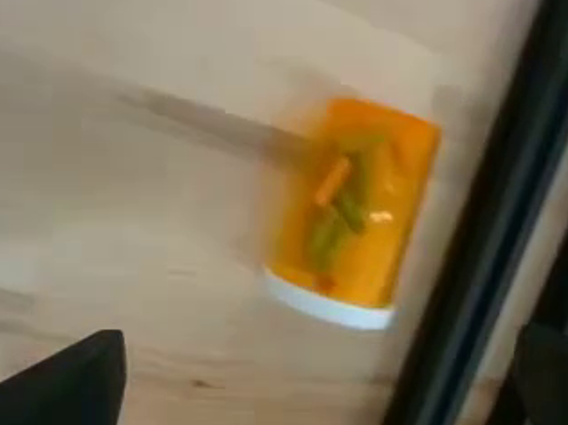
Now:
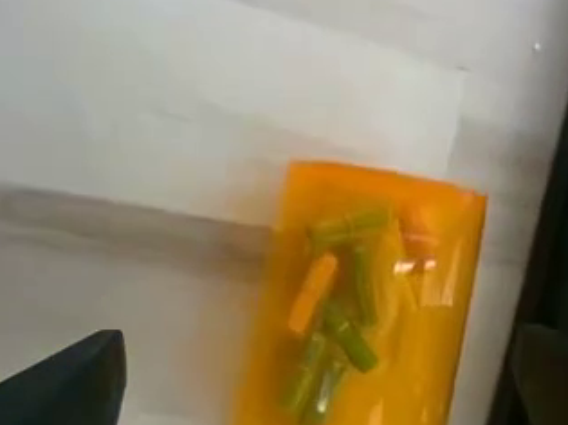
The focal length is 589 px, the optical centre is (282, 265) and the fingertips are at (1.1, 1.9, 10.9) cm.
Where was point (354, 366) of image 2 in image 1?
[352, 230]
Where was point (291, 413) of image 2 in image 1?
[311, 252]
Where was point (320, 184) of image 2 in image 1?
[347, 114]
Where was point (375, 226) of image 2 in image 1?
[375, 144]
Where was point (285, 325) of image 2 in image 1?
[313, 199]
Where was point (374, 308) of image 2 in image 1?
[371, 192]
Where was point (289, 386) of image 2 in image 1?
[311, 236]
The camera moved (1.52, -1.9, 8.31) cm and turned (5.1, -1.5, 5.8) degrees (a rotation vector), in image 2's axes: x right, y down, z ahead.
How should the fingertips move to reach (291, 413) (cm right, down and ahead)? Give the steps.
Match in image 1: (311, 252)
Lens distortion: small
Without the rotation = (311, 252) rotated by (-5.1, 1.5, -5.8) degrees = (328, 301)
Shift in y = 301 − 413 = -112 px
Pixels from centre = 301 − 265 = 36 px
Depth = (focal length × move down − pixels from centre × move ahead) ÷ shift = (589 × (-1.9) − 36 × 8.31) ÷ (-112) = (-1119.1 − 299.16) ÷ (-112) = -1418.26 ÷ (-112) = 12.7 cm
Right of the camera = (x − centre x) × depth ÷ focal length = (291 − 282) × 12.7 ÷ 589 = 0.2 cm
Down from the camera = (y − centre y) × depth ÷ focal length = (413 − 265) × 12.7 ÷ 589 = 3.2 cm
Offset = (right, down, depth) − fingertips = (0.2, 3.2, 12.7) − (1.1, 1.9, 10.9) = (-0.9, 1.3, 1.8) cm
Would closing now pinch that exact spot? no
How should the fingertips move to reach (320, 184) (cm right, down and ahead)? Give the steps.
Match in image 1: (347, 114)
Lens distortion: small
Without the rotation = (347, 114) rotated by (-5.1, 1.5, -5.8) degrees = (349, 162)
Shift in x = 349 − 320 = 29 px
Pixels from centre = 349 − 282 = 67 px
Depth = (focal length × move right − pixels from centre × move ahead) ÷ shift = (589 × 1.52 − 67 × 8.31) ÷ 29 = (895.28 − 556.77) ÷ 29 = 338.51 ÷ 29 = 11.7 cm
Right of the camera = (x − centre x) × depth ÷ focal length = (320 − 282) × 11.7 ÷ 589 = 0.8 cm
Down from the camera = (y − centre y) × depth ÷ focal length = (184 − 265) × 11.7 ÷ 589 = -1.6 cm
Offset = (right, down, depth) − fingertips = (0.8, -1.6, 11.7) − (1.1, 1.9, 10.9) = (-0.3, -3.5, 0.8) cm
Would closing now pinch that exact spot? no
